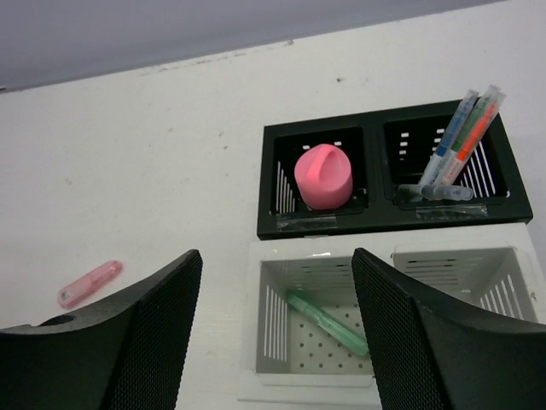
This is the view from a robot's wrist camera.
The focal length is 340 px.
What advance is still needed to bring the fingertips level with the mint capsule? 4 centimeters.
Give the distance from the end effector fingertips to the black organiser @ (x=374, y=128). 17 centimeters.
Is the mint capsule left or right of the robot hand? Right.
